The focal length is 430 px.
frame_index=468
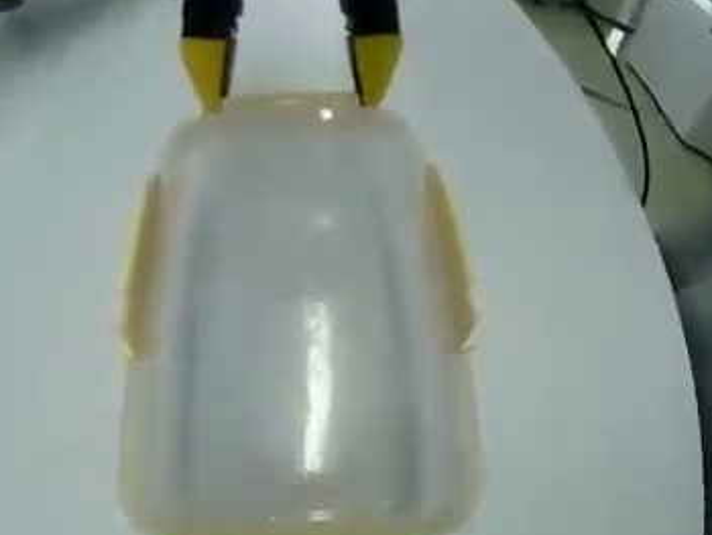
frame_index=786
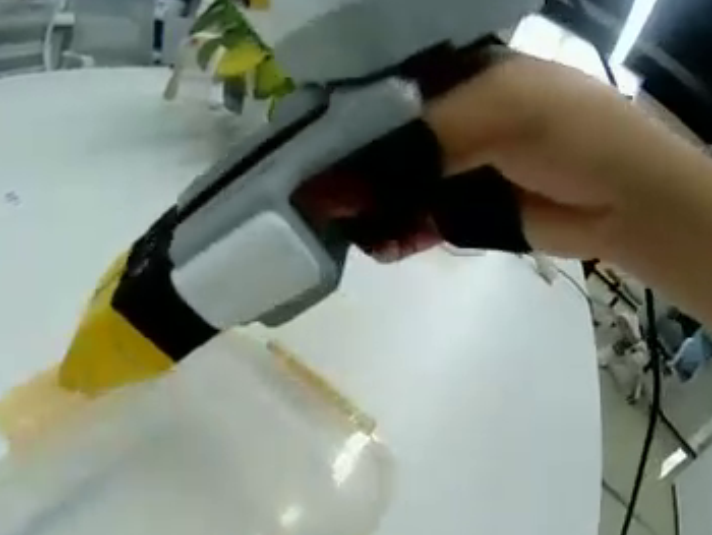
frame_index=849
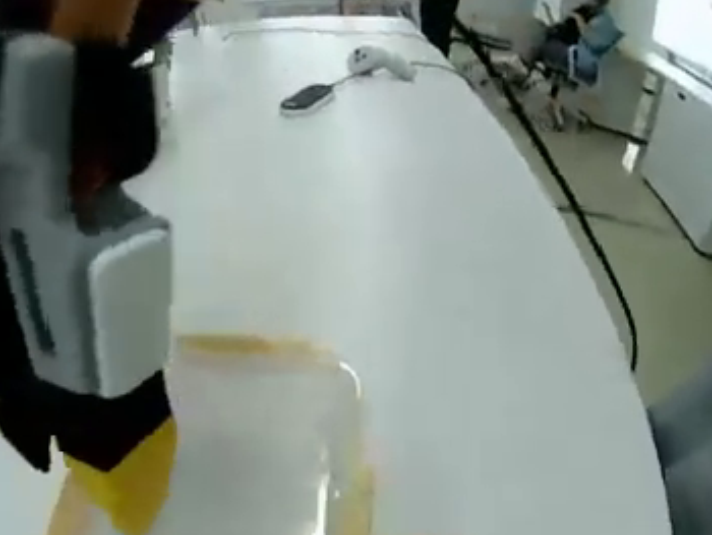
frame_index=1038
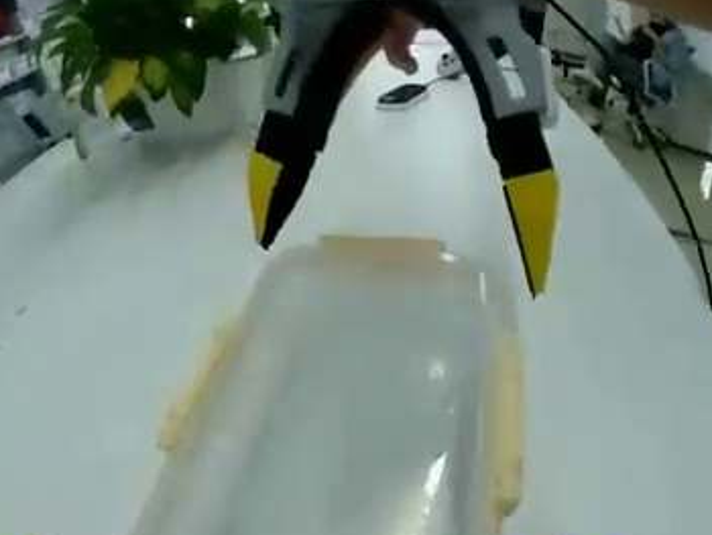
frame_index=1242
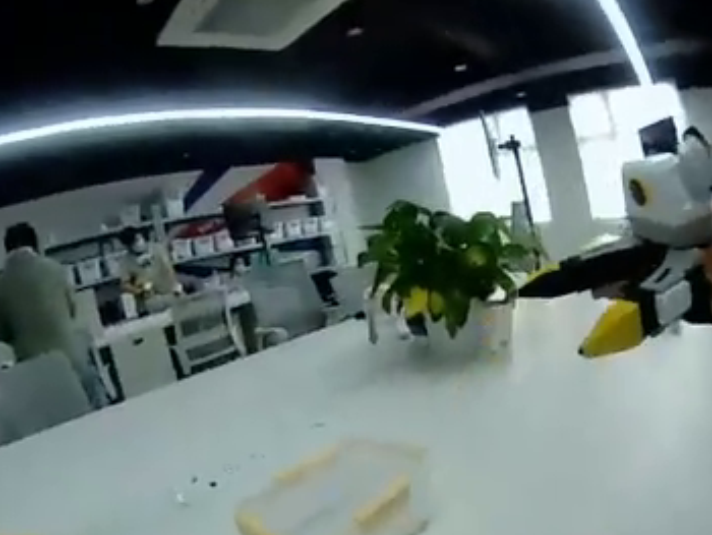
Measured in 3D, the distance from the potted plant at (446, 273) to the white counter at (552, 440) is 39.9 cm.
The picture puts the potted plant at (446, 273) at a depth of 81.2 cm.
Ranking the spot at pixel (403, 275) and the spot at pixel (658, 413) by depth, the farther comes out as the spot at pixel (403, 275).
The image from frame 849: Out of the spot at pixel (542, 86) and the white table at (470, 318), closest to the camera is the white table at (470, 318).
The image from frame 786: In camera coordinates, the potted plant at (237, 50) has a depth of 44.4 cm.
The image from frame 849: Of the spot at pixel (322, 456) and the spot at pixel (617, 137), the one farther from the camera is the spot at pixel (617, 137).
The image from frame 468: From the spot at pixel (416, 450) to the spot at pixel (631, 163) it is 192.6 cm.
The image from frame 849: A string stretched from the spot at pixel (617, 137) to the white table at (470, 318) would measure 348.9 cm.
